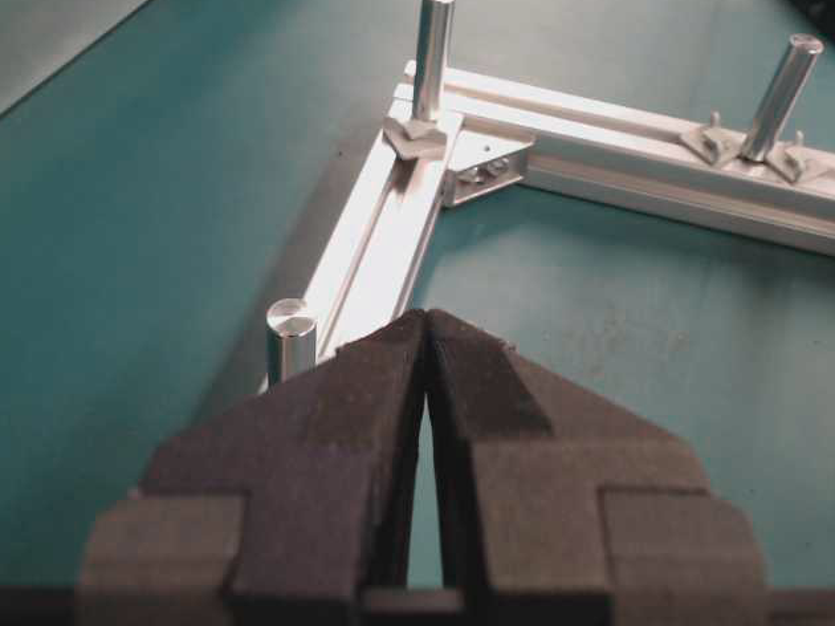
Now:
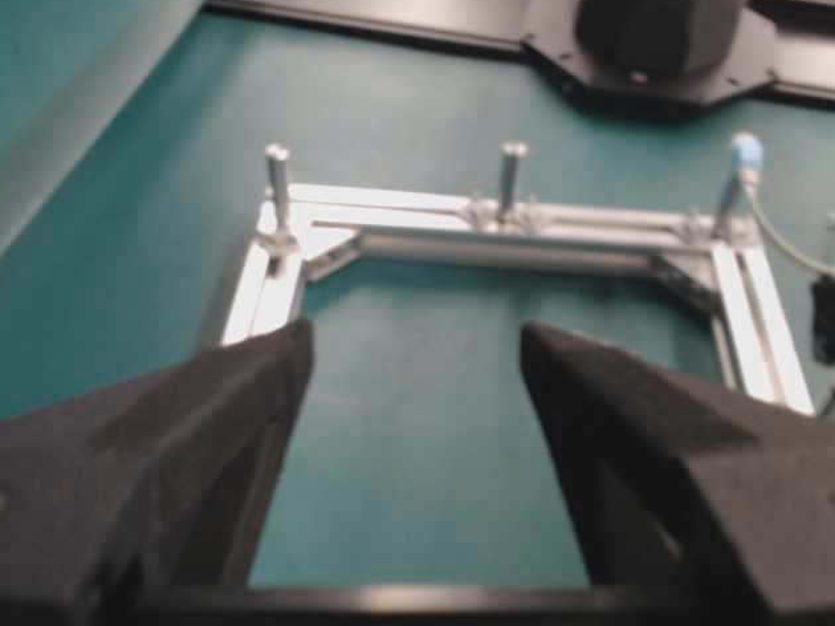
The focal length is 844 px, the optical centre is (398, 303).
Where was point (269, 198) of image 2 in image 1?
[409, 79]
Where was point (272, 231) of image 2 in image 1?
[409, 123]
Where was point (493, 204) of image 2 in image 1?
[740, 135]
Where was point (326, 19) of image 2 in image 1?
out of view
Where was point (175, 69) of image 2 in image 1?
out of view
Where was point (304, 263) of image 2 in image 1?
[447, 175]
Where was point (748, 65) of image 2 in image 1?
out of view
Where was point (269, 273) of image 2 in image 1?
[395, 184]
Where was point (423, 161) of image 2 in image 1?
[621, 69]
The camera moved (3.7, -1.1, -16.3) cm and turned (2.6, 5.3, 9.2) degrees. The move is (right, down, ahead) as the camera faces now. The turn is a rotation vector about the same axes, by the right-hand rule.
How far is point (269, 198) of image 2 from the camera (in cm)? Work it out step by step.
Same point in image 1: (409, 79)
Lens distortion: small
With the camera's turn undone = (409, 79) rotated by (-2.6, -5.3, -9.2) degrees = (299, 126)
Disparity in y = 126 - 198 = -72 px
Pixels from centre = 126 - 303 = -177 px
Depth = (focal length * move down - pixels from centre * move ahead) / disparity = (844 * (-1.1) - (-177) * (-16.3)) / (-72) = (-928.4 - 2885.1) / (-72) = -3813.5 / (-72) = 53.0 cm
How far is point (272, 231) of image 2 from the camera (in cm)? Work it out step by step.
Same point in image 1: (409, 123)
Lens distortion: small
With the camera's turn undone = (409, 123) rotated by (-2.6, -5.3, -9.2) degrees = (306, 169)
Disparity in y = 169 - 231 = -62 px
Pixels from centre = 169 - 303 = -134 px
Depth = (focal length * move down - pixels from centre * move ahead) / disparity = (844 * (-1.1) - (-134) * (-16.3)) / (-62) = (-928.4 - 2184.2) / (-62) = -3112.6 / (-62) = 50.2 cm
